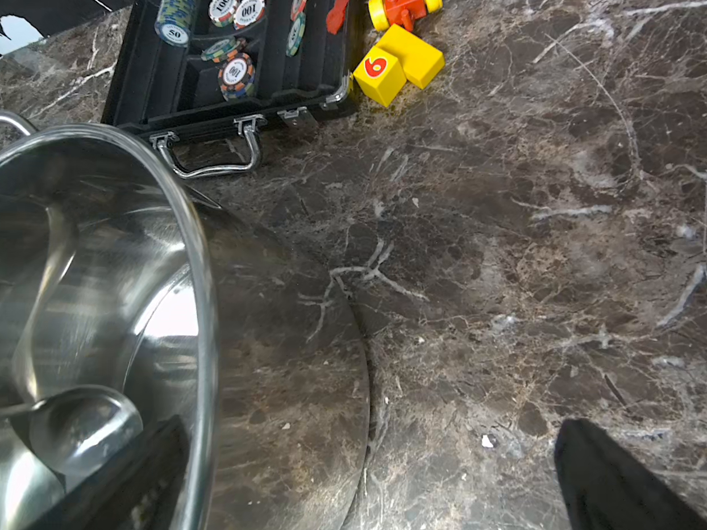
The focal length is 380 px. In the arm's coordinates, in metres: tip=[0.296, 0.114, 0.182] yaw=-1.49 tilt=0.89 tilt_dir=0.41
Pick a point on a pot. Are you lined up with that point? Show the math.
Pot: at (73, 274)
Where the gripper would land if lowered vertically: (468, 397)
Error right in the image ≈ -0.257 m
Error up in the image ≈ 0.073 m
Image right, in the arm's axes = (cos(yaw), sin(yaw)) = (cos(-1.49), sin(-1.49)) = (0.081, -0.997)
Image up, in the arm's axes = (-sin(yaw), cos(yaw)) = (0.997, 0.081)
Move = error right × image right + error up × image up = -0.257 × (0.081, -0.997) + 0.073 × (0.997, 0.081) = (0.052, 0.262) m
New position = tip + move = (0.296, 0.114) + (0.052, 0.262) = (0.348, 0.376) m
Length of the move = √(0.052² + 0.262²) = 0.267 m
Lined up (within 0.02 m)? 0.267 ≥ 0.02, so no
